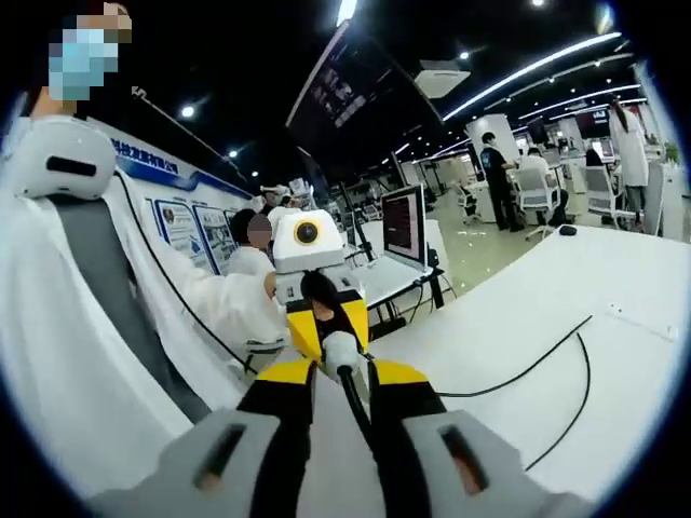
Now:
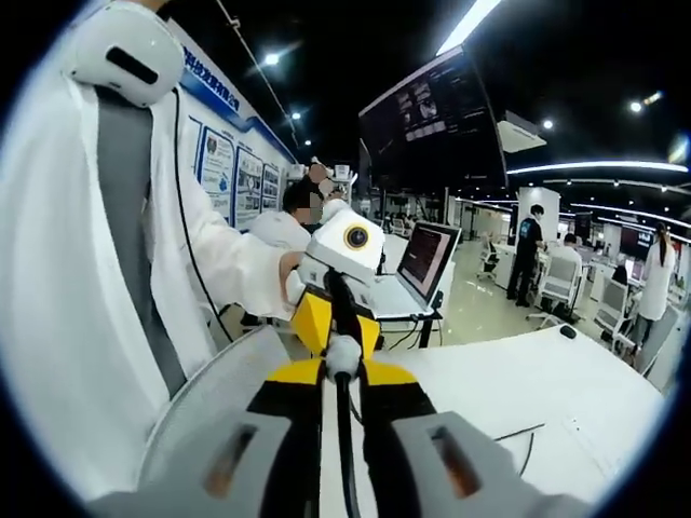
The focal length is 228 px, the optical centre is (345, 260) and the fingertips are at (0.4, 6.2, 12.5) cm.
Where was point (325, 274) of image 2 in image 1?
[301, 282]
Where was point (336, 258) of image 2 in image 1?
[302, 261]
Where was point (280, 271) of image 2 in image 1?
[268, 295]
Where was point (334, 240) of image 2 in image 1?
[289, 247]
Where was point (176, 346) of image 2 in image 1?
[206, 401]
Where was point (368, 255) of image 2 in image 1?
[327, 241]
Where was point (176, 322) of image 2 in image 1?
[200, 380]
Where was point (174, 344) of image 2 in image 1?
[203, 399]
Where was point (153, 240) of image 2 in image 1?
[152, 312]
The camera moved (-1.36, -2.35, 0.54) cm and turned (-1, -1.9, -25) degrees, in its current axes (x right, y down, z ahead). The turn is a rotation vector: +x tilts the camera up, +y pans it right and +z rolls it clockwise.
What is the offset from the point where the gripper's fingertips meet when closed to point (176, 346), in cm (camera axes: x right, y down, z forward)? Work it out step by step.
Match in image 1: (206, 401)
Lens distortion: too large to triangulate
Depth by eye ≈ 19.1 cm
Right of the camera ≈ -19.0 cm
Down from the camera ≈ 9.8 cm
Offset = (right, down, depth) - fingertips = (-19.0, 9.8, 19.1) - (0.4, 6.2, 12.5) = (-19.4, 3.6, 6.6) cm
Between the fingers? no
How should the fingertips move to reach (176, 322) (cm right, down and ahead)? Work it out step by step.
Match in image 1: (200, 380)
Lens distortion: too large to triangulate
Depth by eye ≈ 20.1 cm
Right of the camera ≈ -19.3 cm
Down from the camera ≈ 7.1 cm
Offset = (right, down, depth) - fingertips = (-19.3, 7.1, 20.1) - (0.4, 6.2, 12.5) = (-19.7, 0.9, 7.6) cm
Between the fingers? no
